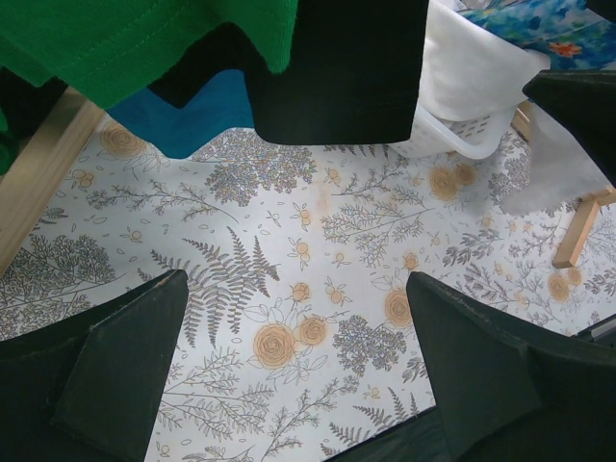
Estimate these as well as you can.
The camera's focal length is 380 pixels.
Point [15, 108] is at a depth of 0.262 m.
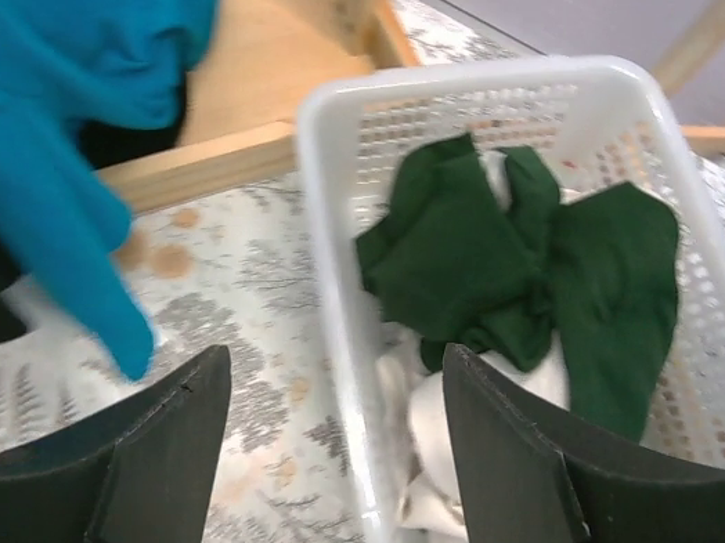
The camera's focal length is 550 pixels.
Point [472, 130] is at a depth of 0.426 m.
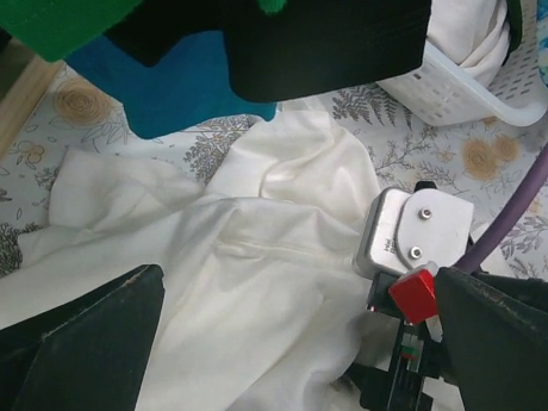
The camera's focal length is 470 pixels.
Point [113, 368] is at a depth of 0.115 m.
